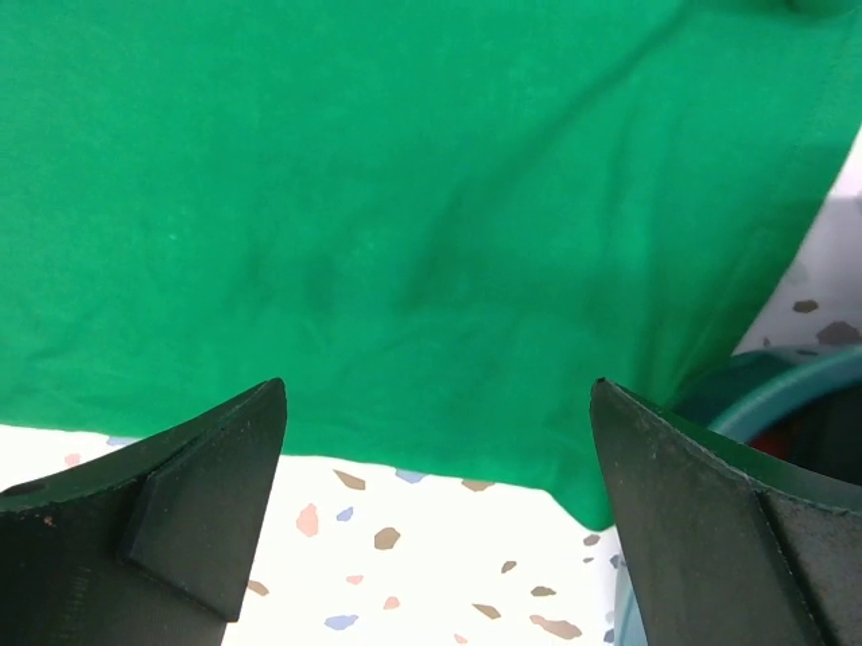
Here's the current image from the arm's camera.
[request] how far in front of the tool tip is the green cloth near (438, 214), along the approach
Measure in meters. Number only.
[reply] 0.088
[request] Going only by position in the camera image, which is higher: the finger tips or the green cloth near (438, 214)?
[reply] the green cloth near (438, 214)
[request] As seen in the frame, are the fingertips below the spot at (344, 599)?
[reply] no
